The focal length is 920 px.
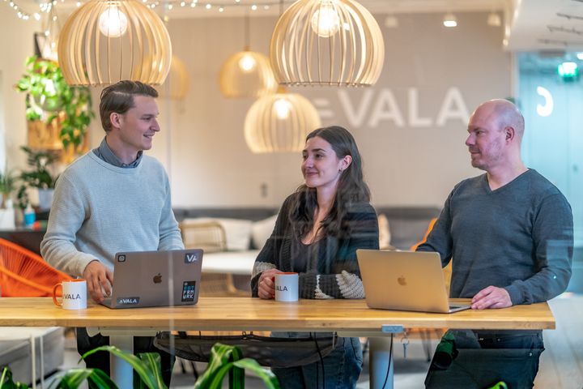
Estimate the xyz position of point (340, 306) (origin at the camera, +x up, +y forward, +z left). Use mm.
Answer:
(-366, 3008, -160)

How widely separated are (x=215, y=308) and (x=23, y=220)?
4.11 meters

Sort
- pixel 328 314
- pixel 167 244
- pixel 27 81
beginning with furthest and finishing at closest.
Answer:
pixel 27 81 > pixel 167 244 > pixel 328 314

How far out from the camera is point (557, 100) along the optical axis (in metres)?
3.60

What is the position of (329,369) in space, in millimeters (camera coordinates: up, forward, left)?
(-583, 3076, -128)

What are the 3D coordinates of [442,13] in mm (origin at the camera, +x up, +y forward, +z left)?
(723, 3678, -603)

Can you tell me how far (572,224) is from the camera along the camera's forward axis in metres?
3.17

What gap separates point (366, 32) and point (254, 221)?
89 centimetres

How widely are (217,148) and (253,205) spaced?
0.93 feet

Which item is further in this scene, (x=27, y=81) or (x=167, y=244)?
(x=27, y=81)

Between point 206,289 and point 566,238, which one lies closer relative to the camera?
point 566,238

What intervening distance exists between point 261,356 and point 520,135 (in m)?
1.22

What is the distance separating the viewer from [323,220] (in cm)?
332

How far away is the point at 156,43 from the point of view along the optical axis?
3.78 meters

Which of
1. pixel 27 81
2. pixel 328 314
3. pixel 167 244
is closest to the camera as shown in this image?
pixel 328 314

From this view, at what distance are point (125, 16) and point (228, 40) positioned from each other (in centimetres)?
44

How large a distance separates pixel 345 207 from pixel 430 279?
2.08 feet

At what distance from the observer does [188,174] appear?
3861mm

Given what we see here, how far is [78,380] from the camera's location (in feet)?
7.47

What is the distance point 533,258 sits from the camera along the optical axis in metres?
3.06

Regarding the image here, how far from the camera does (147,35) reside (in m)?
3.76

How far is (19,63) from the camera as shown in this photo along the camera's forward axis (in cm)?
635

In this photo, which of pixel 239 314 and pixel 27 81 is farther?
pixel 27 81
